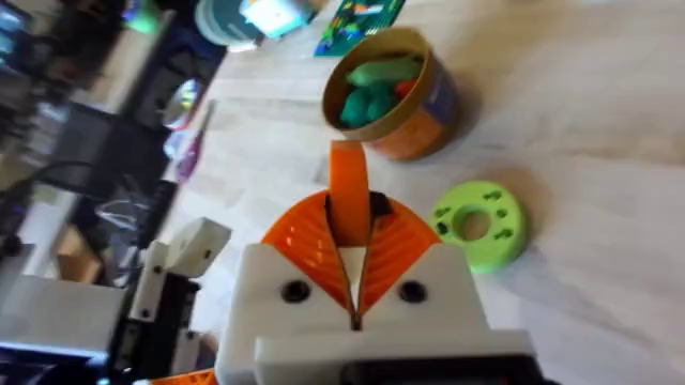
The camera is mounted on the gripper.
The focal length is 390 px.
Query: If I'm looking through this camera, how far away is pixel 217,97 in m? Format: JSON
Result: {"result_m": 0.959}
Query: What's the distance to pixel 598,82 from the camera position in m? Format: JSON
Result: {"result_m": 0.382}
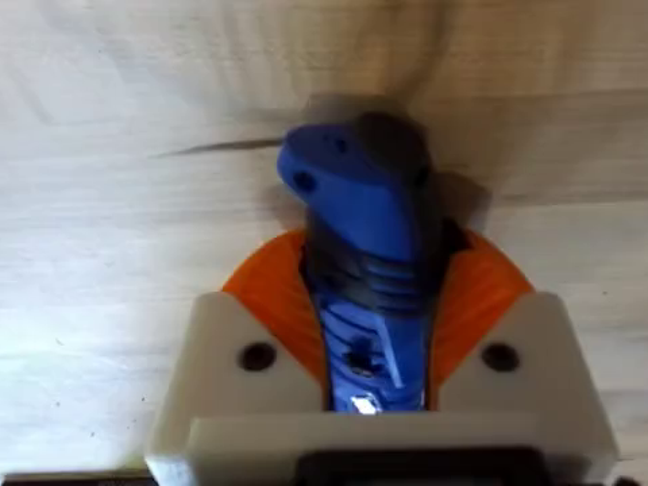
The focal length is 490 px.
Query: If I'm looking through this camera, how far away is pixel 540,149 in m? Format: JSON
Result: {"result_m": 0.165}
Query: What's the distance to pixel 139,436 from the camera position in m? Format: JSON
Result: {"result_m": 0.335}
